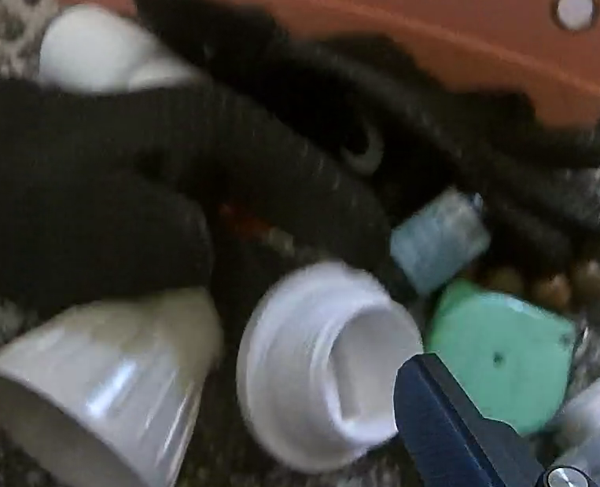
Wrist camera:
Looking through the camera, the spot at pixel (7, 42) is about 26.3 cm away.
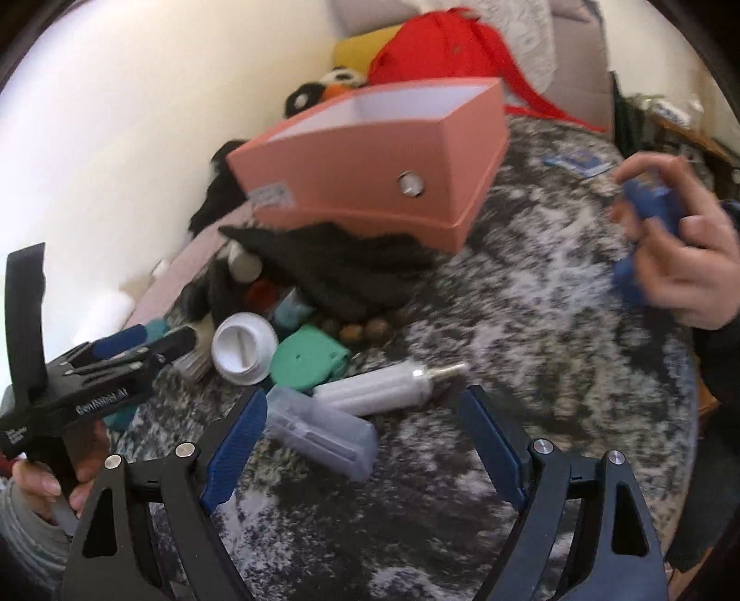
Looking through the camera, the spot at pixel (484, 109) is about 27.7 cm away.
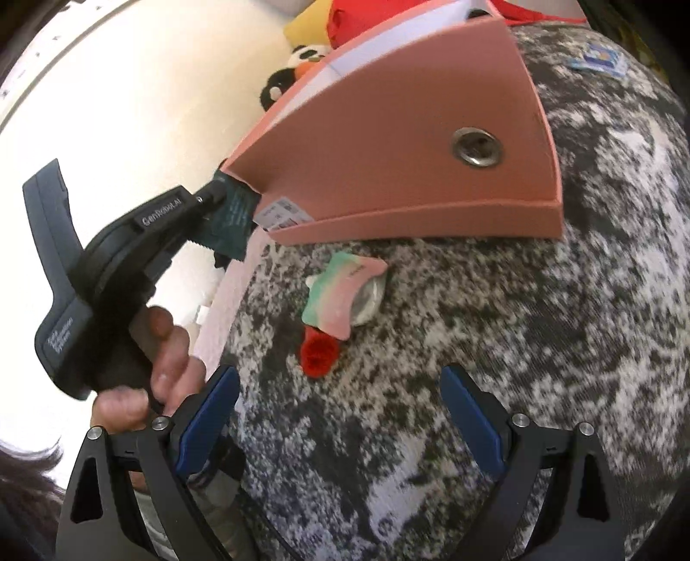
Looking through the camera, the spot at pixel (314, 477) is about 16.2 cm away.
